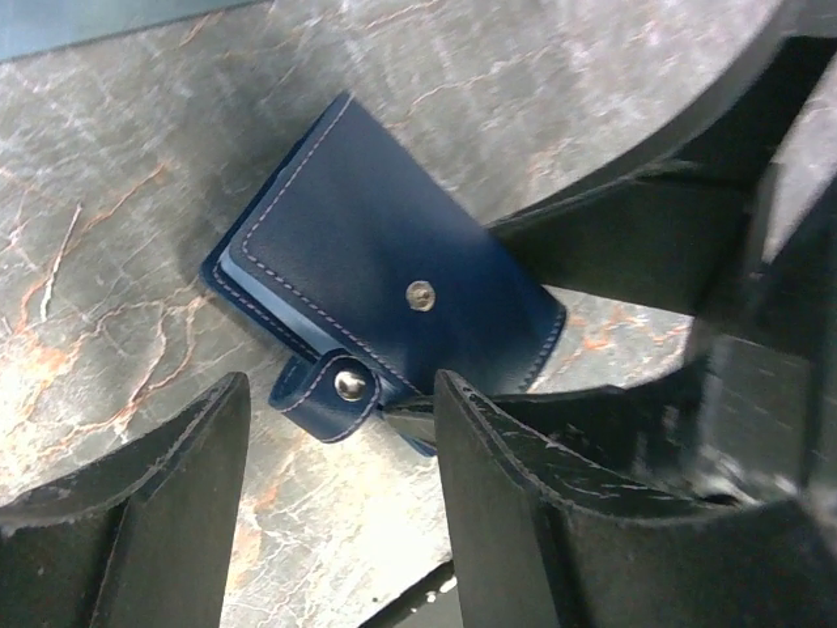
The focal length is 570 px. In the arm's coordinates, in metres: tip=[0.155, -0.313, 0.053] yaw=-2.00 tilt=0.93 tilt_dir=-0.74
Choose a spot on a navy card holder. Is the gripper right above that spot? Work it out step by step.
Navy card holder: pixel (356, 262)
Going straight down, the gripper lands at: (326, 381)
Error right in the image ≈ 0.008 m
Error up in the image ≈ 0.033 m
Image right, in the arm's axes = (cos(yaw), sin(yaw)) = (cos(-2.00), sin(-2.00)) = (-0.416, -0.909)
Image up, in the arm's axes = (-sin(yaw), cos(yaw)) = (0.909, -0.416)
Move = error right × image right + error up × image up = 0.008 × (-0.416, -0.909) + 0.033 × (0.909, -0.416) = (0.027, -0.021) m
Target = tip + move = (0.155, -0.313) + (0.027, -0.021) = (0.182, -0.334) m
Length of the move = √(0.027² + (-0.021)²) = 0.034 m
Lined up (within 0.02 m)? 0.034 ≥ 0.02, so no
